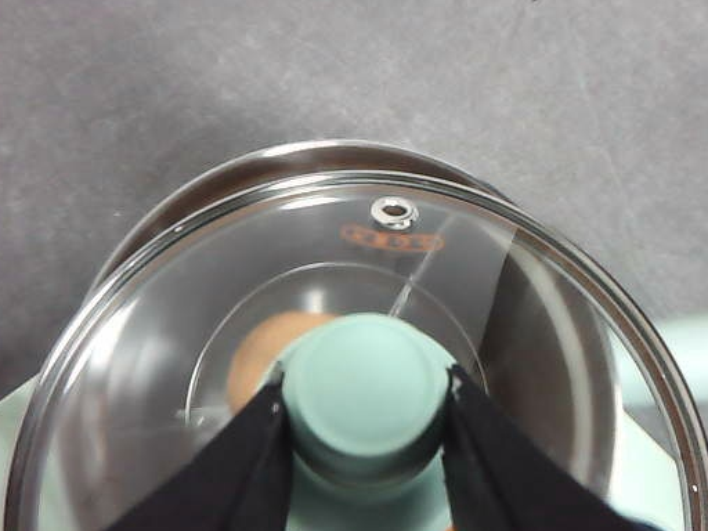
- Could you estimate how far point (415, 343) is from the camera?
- approx. 4.6 inches
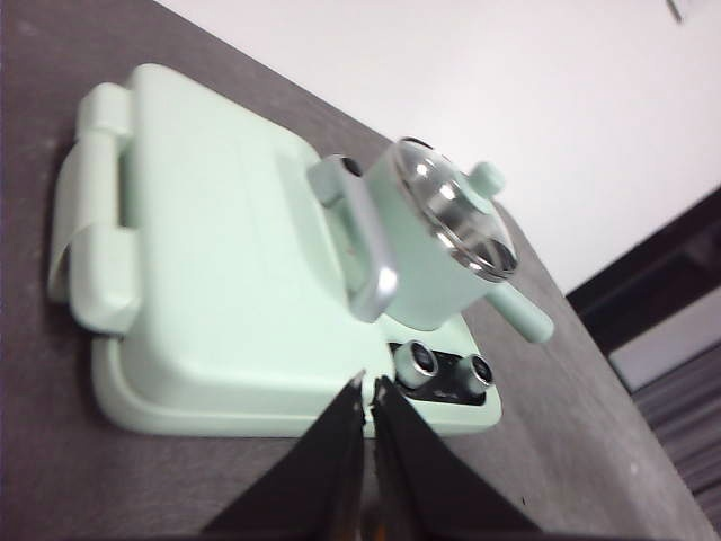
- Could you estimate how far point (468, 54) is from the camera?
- approx. 32.7 inches
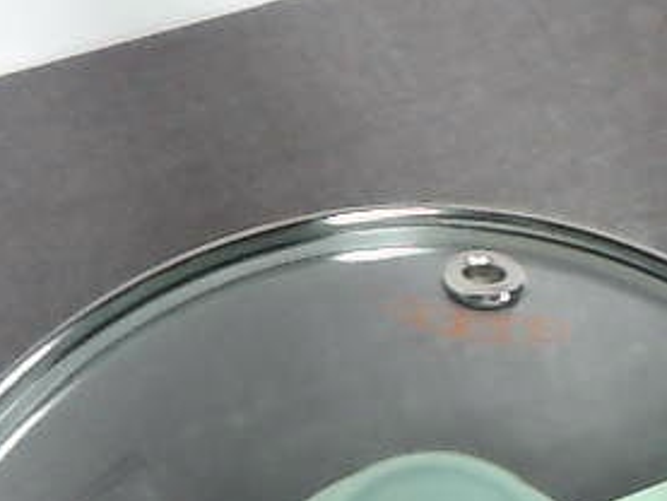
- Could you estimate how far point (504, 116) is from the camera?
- approx. 20.7 inches
